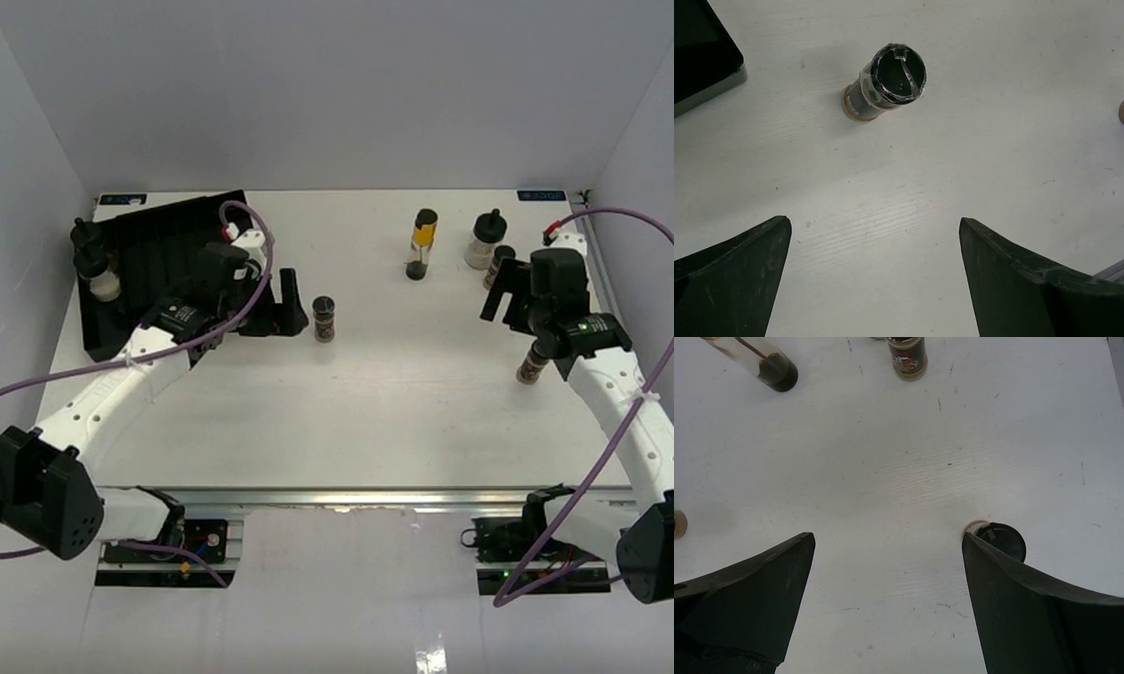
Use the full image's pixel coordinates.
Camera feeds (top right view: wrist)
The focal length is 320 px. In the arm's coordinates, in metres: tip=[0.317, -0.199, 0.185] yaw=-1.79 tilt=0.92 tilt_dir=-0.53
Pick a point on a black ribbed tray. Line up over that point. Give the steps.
Black ribbed tray: pixel (676, 41)
Where the gripper would land: (818, 202)
Error right in the image: about -0.108 m
Error up in the image: about 0.120 m
Image right, in the arm's axes = (cos(yaw), sin(yaw)) = (cos(-1.79), sin(-1.79)) = (-0.217, -0.976)
Image up, in the arm's axes = (-sin(yaw), cos(yaw)) = (0.976, -0.217)
Move = error right * image right + error up * image up = -0.108 * (-0.217, -0.976) + 0.120 * (0.976, -0.217) = (0.141, 0.079) m
Goal = tip + move = (0.317, -0.199) + (0.141, 0.079) = (0.458, -0.120) m
Distance to move = sqrt(0.141^2 + 0.079^2) = 0.162 m
Lined up before the move (within 0.02 m)? 0.162 >= 0.02, so no
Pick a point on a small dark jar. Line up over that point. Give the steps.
Small dark jar: pixel (883, 80)
Where the gripper would land: (818, 202)
Error right in the image: about 0.028 m
Error up in the image: about 0.088 m
Image right, in the arm's axes = (cos(yaw), sin(yaw)) = (cos(-1.79), sin(-1.79)) = (-0.217, -0.976)
Image up, in the arm's axes = (-sin(yaw), cos(yaw)) = (0.976, -0.217)
Move = error right * image right + error up * image up = 0.028 * (-0.217, -0.976) + 0.088 * (0.976, -0.217) = (0.080, -0.046) m
Goal = tip + move = (0.317, -0.199) + (0.080, -0.046) = (0.397, -0.245) m
Distance to move = sqrt(0.080^2 + (-0.046)^2) = 0.092 m
Lined up before the move (within 0.02 m)? 0.092 >= 0.02, so no
